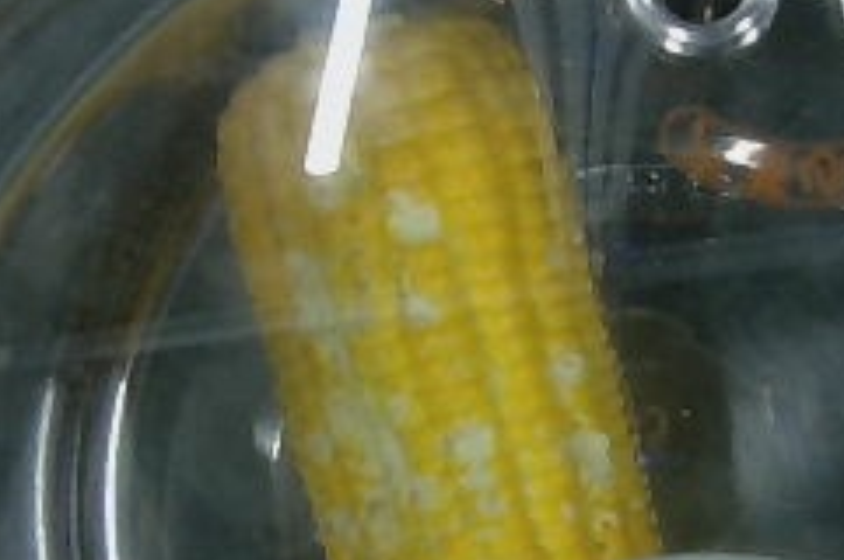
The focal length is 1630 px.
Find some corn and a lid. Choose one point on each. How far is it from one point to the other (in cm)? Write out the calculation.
Corn: pixel (453, 400), depth ≈ 22.8 cm
Lid: pixel (117, 418), depth ≈ 23.3 cm
Offset in the image plane ≈ 4.9 cm
Depth offset = 23.3 - 22.8 = 0.5 cm
Straight-line distance = sqrt(offset in the image plane^2 + depth offset^2) = sqrt(4.9^2 + 0.5^2) = 4.9 cm
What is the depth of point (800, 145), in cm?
24.2
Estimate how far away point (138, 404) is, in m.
0.23
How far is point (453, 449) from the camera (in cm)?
22.9
